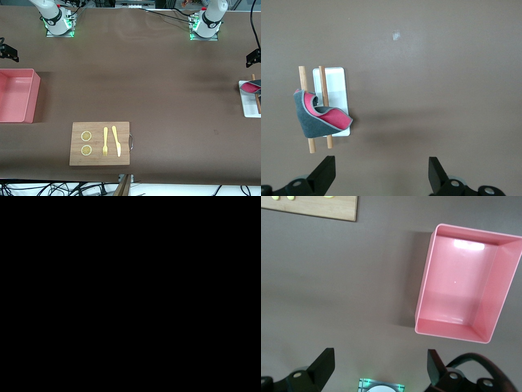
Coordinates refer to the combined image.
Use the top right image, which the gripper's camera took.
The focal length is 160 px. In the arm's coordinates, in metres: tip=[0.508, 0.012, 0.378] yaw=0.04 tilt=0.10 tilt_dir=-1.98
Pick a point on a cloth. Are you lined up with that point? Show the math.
Cloth: at (318, 120)
Going straight down, the gripper lands at: (394, 98)
Error right in the image ≈ -0.191 m
Error up in the image ≈ -0.030 m
Image right, in the arm's axes = (cos(yaw), sin(yaw)) = (cos(0.04), sin(0.04)) = (0.999, 0.040)
Image up, in the arm's axes = (-sin(yaw), cos(yaw)) = (-0.040, 0.999)
Move = error right × image right + error up × image up = -0.191 × (0.999, 0.040) + (-0.030) × (-0.040, 0.999) = (-0.190, -0.038) m
Target = tip + move = (0.508, 0.012) + (-0.190, -0.038) = (0.318, -0.026) m
Distance to move = √((-0.190)² + (-0.038)²) = 0.194 m
Lined up (within 0.02 m)? 0.194 ≥ 0.02, so no
